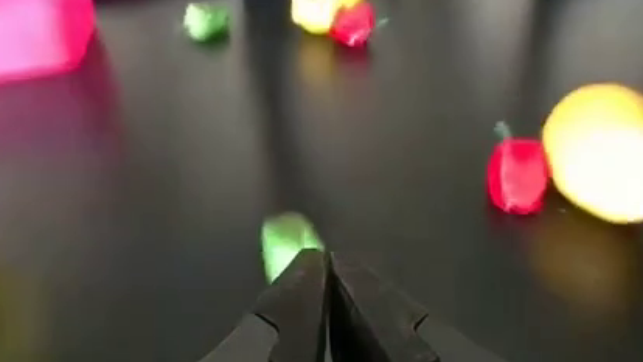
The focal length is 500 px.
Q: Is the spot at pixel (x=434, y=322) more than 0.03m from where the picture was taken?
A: Yep.
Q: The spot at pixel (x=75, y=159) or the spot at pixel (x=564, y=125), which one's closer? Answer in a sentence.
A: Out of the spot at pixel (x=564, y=125) and the spot at pixel (x=75, y=159), closest to the camera is the spot at pixel (x=564, y=125).
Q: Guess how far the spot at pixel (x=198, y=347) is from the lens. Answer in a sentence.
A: The spot at pixel (x=198, y=347) has a depth from the camera of 0.207m.
